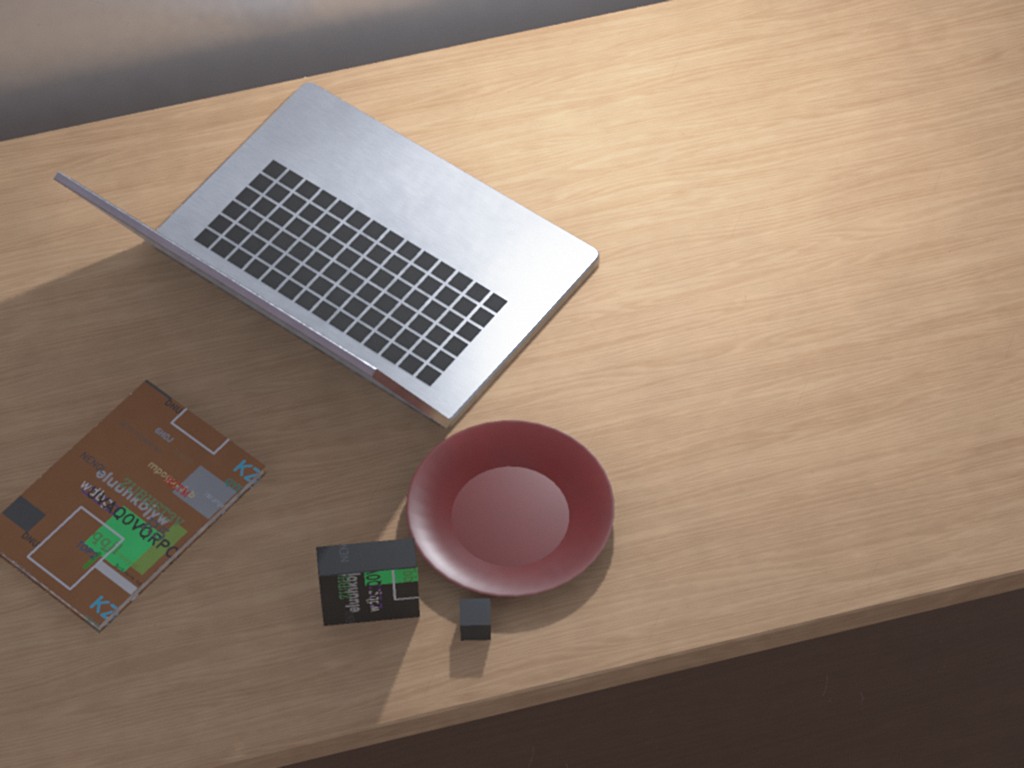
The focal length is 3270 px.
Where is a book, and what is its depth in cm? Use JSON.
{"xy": [124, 504], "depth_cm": 273.3}
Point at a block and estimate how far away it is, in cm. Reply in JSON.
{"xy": [475, 619], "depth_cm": 265.3}
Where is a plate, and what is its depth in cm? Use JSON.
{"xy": [510, 508], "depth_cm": 273.7}
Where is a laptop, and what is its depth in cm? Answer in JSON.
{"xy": [372, 252], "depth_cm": 287.7}
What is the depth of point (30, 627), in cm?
268.0
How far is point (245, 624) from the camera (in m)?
2.68
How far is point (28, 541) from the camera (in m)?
2.71
